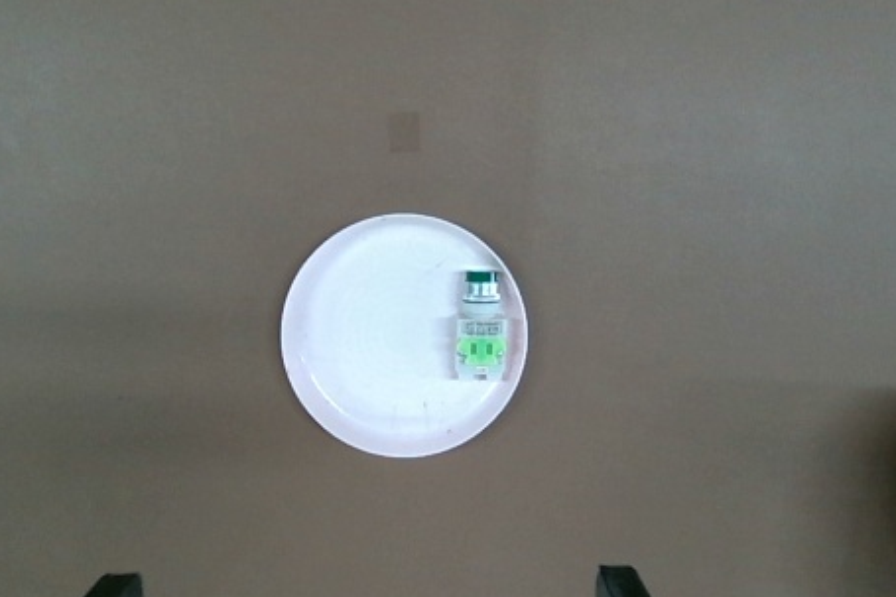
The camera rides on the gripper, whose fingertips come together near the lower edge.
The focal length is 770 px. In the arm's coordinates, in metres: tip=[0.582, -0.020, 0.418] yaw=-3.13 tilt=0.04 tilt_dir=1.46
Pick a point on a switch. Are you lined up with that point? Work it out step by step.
Switch: at (481, 333)
Going straight down, the gripper lands at: (413, 309)
Gap right in the picture ≈ 0.050 m
Gap up in the picture ≈ -0.016 m
Picture right, in the arm's axes = (cos(yaw), sin(yaw)) = (cos(-3.13), sin(-3.13)) = (-1.000, -0.012)
Picture up, in the arm's axes = (-sin(yaw), cos(yaw)) = (0.012, -1.000)
Move = gap right × picture right + gap up × picture up = 0.050 × (-1.000, -0.012) + (-0.016) × (0.012, -1.000) = (-0.050, 0.015) m
Target = tip + move = (0.582, -0.020) + (-0.050, 0.015) = (0.532, -0.005) m
Distance to move = √((-0.050)² + 0.015²) = 0.052 m
Lined up (within 0.02 m)? 0.052 ≥ 0.02, so no
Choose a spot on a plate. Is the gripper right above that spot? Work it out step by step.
Plate: at (371, 347)
Going straight down, the gripper lands at: (413, 309)
Gap right in the picture ≈ -0.032 m
Gap up in the picture ≈ -0.030 m
Picture right, in the arm's axes = (cos(yaw), sin(yaw)) = (cos(-3.13), sin(-3.13)) = (-1.000, -0.012)
Picture up, in the arm's axes = (-sin(yaw), cos(yaw)) = (0.012, -1.000)
Move = gap right × picture right + gap up × picture up = -0.032 × (-1.000, -0.012) + (-0.030) × (0.012, -1.000) = (0.032, 0.030) m
Target = tip + move = (0.582, -0.020) + (0.032, 0.030) = (0.614, 0.010) m
Distance to move = √(0.032² + 0.030²) = 0.044 m
Lined up (within 0.02 m)? 0.044 ≥ 0.02, so no
